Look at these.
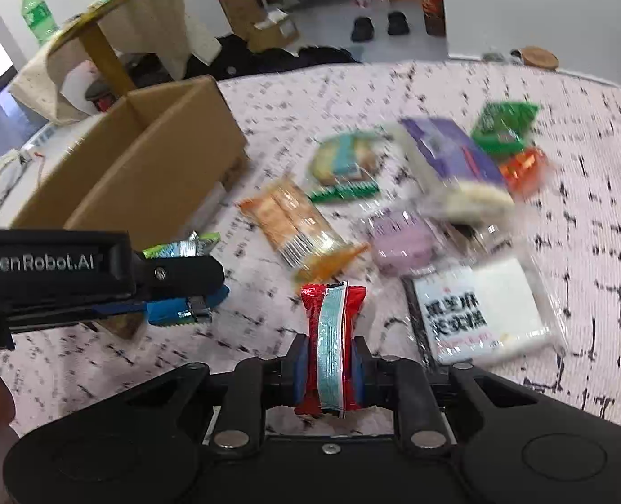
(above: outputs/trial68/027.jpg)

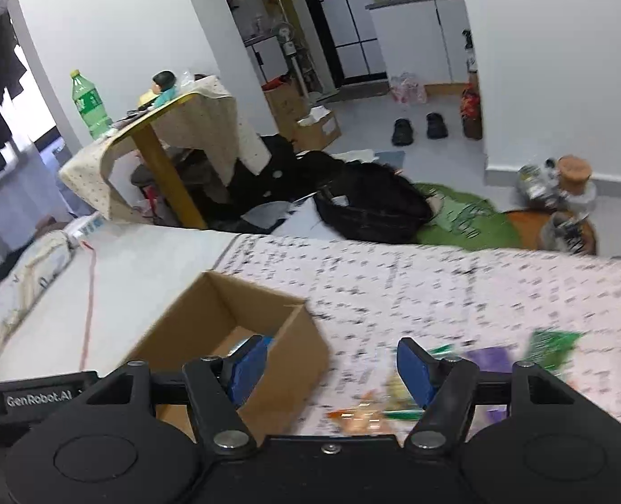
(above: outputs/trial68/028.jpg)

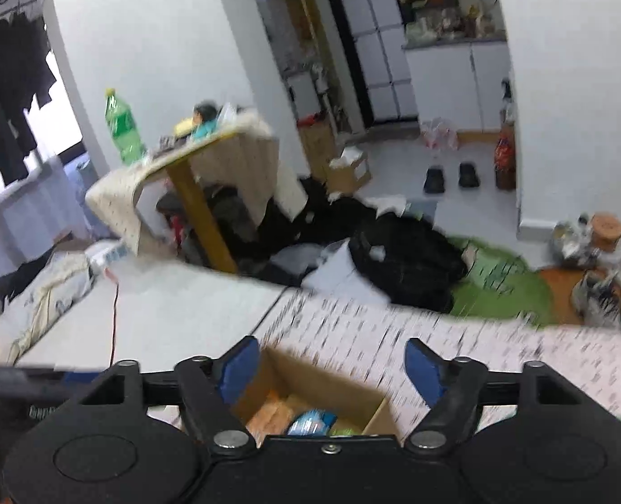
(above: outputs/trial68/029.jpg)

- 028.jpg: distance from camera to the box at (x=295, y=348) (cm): 29
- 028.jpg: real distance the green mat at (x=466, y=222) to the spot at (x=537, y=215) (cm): 27
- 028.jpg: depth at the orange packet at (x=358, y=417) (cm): 27
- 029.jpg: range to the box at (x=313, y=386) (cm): 33
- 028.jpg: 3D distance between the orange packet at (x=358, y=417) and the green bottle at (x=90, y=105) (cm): 102
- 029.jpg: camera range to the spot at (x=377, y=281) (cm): 102
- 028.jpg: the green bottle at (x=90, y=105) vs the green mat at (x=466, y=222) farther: green mat
